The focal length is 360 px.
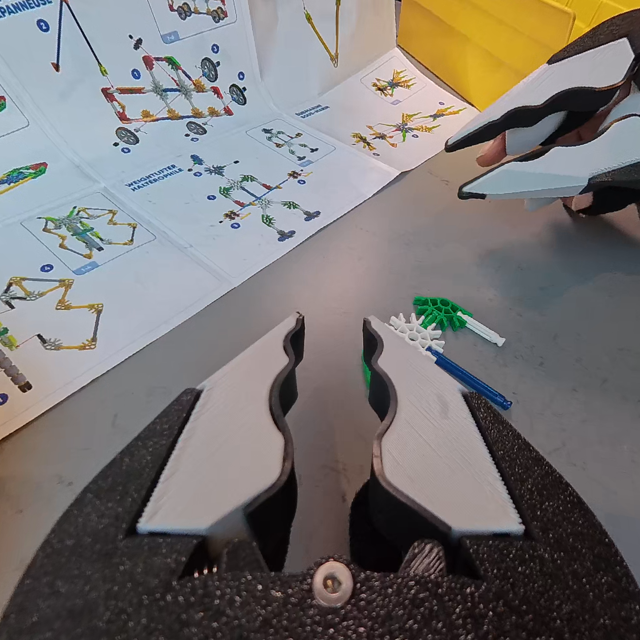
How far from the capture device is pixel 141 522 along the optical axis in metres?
0.062

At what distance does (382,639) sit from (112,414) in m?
0.174

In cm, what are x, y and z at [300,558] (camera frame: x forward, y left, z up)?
(14.0, 0.7, -10.1)

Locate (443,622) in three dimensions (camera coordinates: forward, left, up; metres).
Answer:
(0.043, -0.017, -0.041)

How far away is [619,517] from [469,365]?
0.332 ft

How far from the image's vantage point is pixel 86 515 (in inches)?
2.52

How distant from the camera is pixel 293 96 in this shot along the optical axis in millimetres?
396

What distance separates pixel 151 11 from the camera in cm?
30.2

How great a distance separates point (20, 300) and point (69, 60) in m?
0.191

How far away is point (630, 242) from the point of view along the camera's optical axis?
0.955ft

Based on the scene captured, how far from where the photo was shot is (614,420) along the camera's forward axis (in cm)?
18.7

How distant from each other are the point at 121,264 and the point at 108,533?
0.212 meters

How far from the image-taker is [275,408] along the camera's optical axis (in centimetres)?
8.8

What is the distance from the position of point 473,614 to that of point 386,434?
3.8 centimetres

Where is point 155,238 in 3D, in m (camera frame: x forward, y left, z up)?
(0.258, 0.110, 0.052)

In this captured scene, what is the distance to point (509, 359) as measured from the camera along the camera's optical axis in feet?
0.690

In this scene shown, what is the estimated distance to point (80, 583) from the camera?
2.10 inches

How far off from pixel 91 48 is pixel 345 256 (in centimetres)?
24.1
